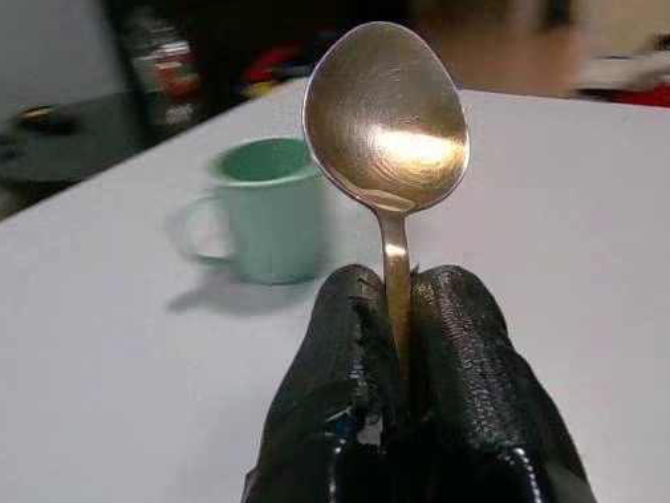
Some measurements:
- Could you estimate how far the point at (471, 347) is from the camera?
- 7.0 centimeters.
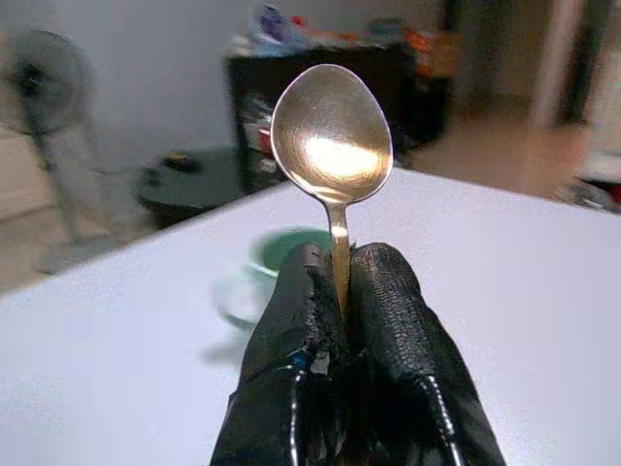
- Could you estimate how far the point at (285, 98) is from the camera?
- 12.7 centimeters.
